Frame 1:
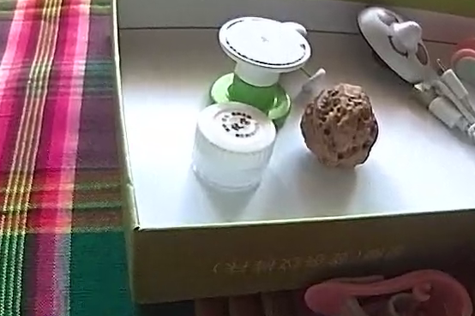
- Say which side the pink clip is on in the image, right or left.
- Right
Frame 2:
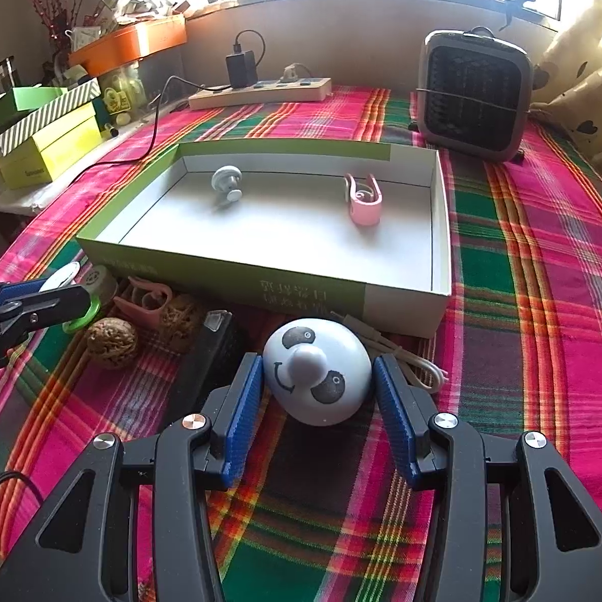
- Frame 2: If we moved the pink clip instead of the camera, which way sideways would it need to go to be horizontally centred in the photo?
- Right
